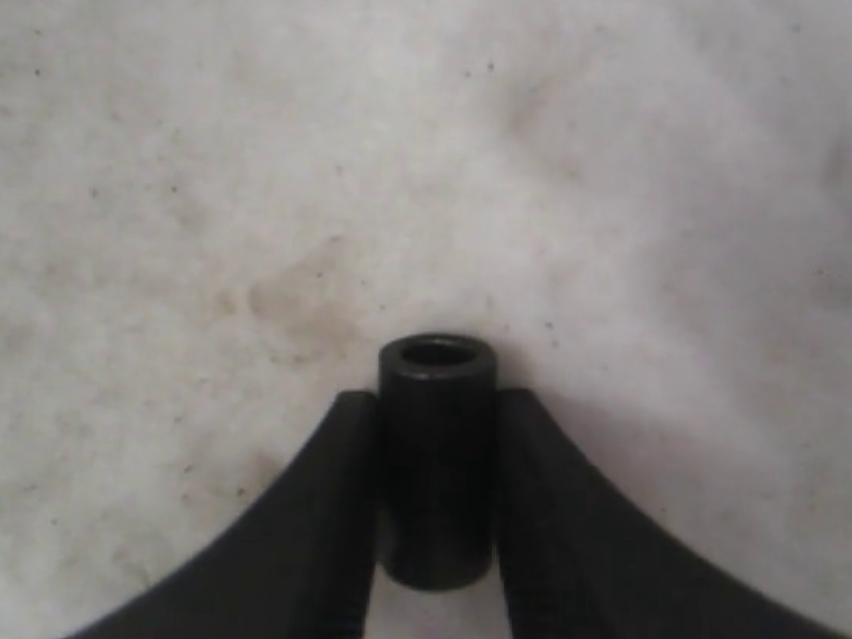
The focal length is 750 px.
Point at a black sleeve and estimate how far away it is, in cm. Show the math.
Pixel: (438, 486)
Edges: (437, 334), (437, 590)
Size in the image = 590 − 334 = 256 px
True size ≈ 3.6 cm
Depth = focal length × true size ÷ size in the image = 750 × 3.6 ÷ 256 = 10.5 cm
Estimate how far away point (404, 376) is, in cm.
10.5
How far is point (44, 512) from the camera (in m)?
0.144
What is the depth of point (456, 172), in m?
0.116
